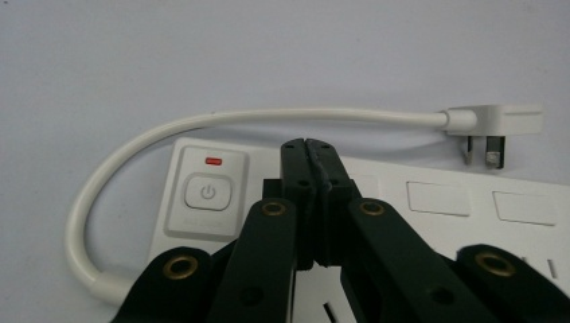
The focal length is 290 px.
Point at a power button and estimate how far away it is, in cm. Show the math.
Location: (209, 190)
Opposite edges: (186, 190), (230, 194)
Apparent size = sqrt((230 - 186)**2 + (194 - 190)**2) = 44 px
Actual size ~ 1.8 cm
Depth = focal length * actual size / apparent size = 290 * 1.8 / 44 = 11.9 cm
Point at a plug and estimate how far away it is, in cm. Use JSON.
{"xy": [503, 120], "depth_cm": 14.5}
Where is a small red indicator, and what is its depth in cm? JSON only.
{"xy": [214, 162], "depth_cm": 12.3}
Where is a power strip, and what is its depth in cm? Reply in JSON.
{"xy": [464, 209], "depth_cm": 13.3}
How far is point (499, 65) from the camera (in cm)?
21.0
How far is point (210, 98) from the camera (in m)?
0.17
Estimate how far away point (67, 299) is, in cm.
12.0
